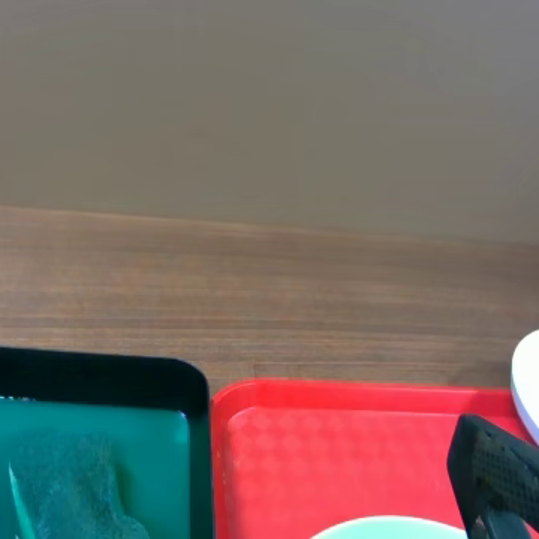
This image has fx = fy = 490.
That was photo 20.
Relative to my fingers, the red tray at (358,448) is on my right.
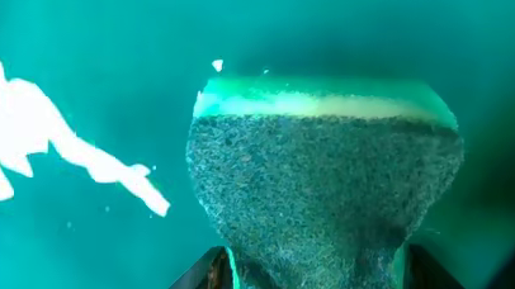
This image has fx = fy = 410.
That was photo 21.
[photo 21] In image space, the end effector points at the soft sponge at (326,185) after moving up.
